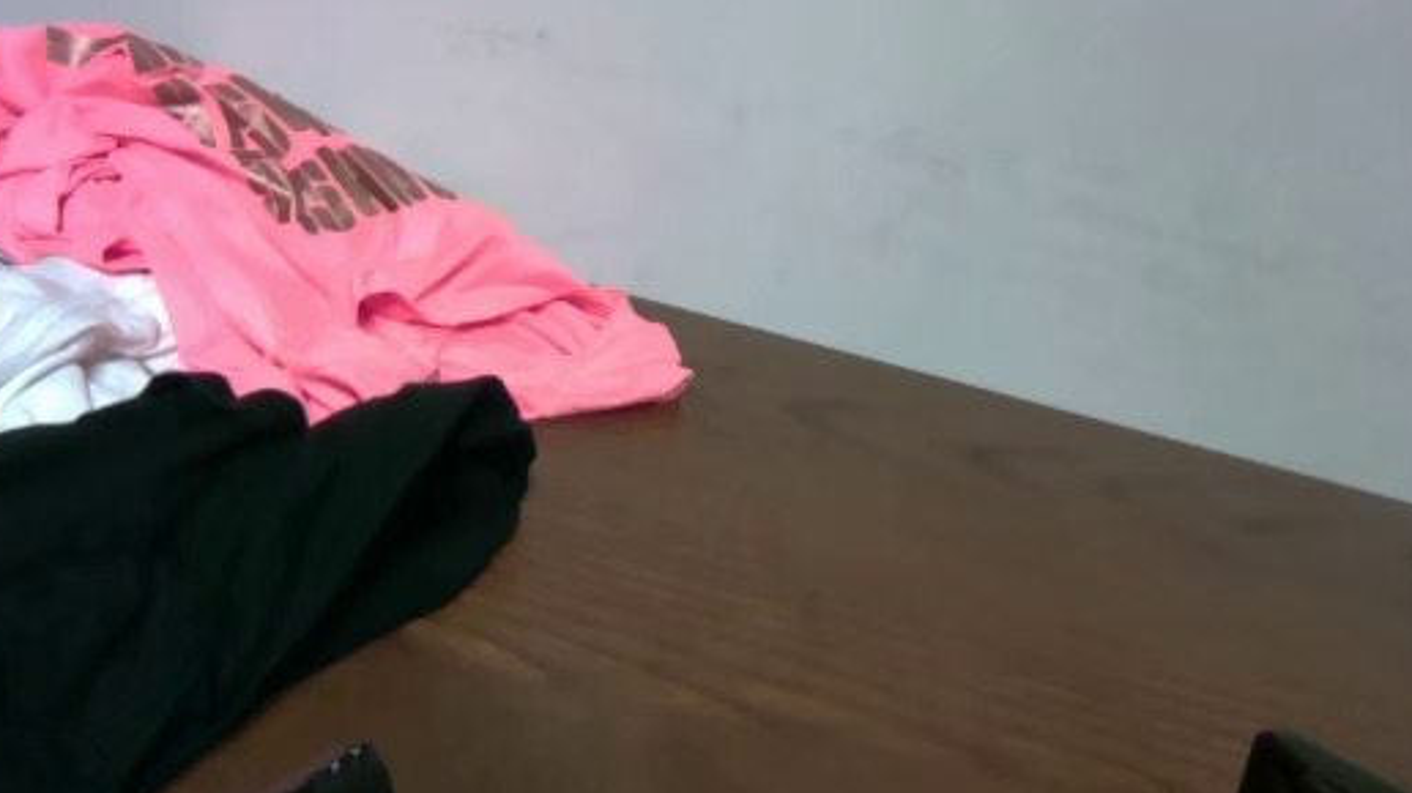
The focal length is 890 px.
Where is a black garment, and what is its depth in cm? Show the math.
Pixel: (179, 545)
Edges: (40, 427), (242, 717)
Size in the image = sqrt((242 - 40)^2 + (717 - 427)^2) = 353 px
Physical size: about 10.7 cm
Depth = focal length * physical size / size in the image = 890 * 10.7 / 353 = 27.0 cm
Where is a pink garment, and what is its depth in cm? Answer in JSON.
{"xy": [357, 285], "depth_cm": 42.6}
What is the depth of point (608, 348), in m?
0.49
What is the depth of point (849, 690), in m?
0.35
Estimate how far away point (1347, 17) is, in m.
0.52
